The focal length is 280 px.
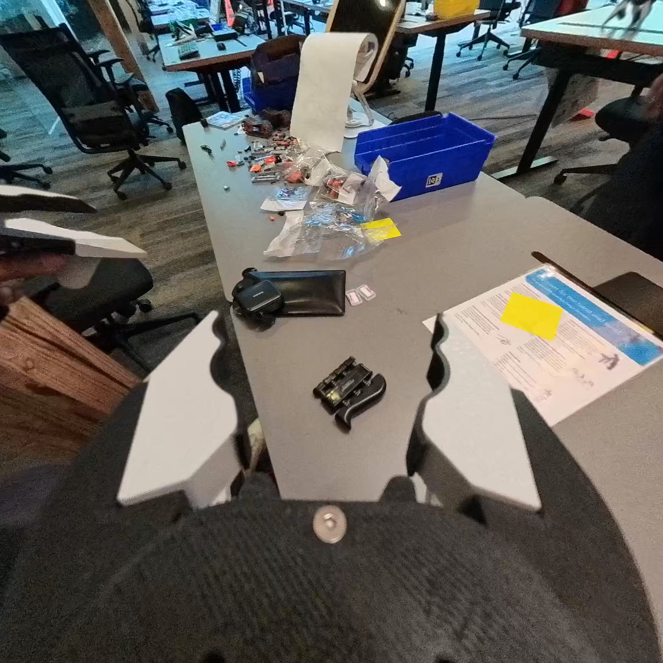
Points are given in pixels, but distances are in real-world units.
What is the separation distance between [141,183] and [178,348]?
3.316 meters

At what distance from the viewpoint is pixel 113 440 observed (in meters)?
0.068

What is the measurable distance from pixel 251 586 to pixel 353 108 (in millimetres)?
1478

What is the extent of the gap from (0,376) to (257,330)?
1.253 ft

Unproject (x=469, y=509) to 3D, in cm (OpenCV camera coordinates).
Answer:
(3.1, 4.0, 6.2)

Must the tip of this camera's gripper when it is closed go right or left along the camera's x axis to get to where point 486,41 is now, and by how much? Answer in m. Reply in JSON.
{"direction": "right", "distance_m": 2.177}

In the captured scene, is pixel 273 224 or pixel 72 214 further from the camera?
pixel 72 214

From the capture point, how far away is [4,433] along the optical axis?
0.495 meters

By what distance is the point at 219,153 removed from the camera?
3.397ft

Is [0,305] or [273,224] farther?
[273,224]

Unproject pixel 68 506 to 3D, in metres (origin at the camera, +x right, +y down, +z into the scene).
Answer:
(-0.052, 0.035, 0.056)

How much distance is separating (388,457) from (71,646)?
353 millimetres

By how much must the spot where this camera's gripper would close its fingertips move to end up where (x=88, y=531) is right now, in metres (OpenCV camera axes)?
(-0.045, 0.052, -0.101)

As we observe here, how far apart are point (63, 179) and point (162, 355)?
9.262ft

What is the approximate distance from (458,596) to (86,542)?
0.064 m

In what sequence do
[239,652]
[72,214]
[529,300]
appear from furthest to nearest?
[72,214]
[529,300]
[239,652]

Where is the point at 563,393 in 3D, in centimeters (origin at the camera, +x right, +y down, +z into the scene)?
(31.9, 8.6, 38.3)

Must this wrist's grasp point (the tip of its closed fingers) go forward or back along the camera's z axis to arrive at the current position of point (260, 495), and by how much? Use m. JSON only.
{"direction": "back", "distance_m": 0.096}

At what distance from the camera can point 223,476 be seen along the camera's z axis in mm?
68

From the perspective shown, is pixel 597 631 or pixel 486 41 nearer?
pixel 597 631

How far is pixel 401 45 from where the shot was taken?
2.418 meters

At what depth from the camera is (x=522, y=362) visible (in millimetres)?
416

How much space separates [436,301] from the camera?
500mm

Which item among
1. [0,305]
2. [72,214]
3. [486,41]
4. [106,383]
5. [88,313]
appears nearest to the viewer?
[0,305]

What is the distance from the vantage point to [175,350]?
0.323ft

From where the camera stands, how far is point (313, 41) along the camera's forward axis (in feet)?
2.933

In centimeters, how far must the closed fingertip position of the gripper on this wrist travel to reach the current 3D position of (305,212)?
60.9
